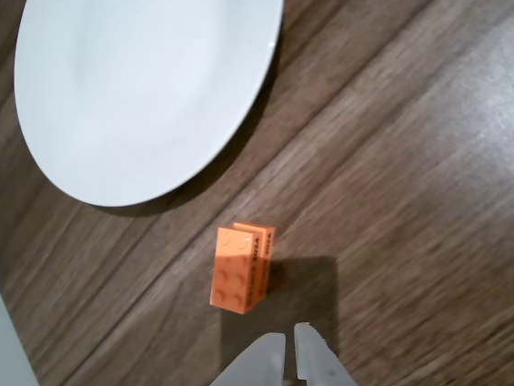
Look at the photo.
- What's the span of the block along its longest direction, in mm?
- The span of the block along its longest direction is 40 mm.
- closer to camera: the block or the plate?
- Of the block and the plate, the camera is closer to the block.
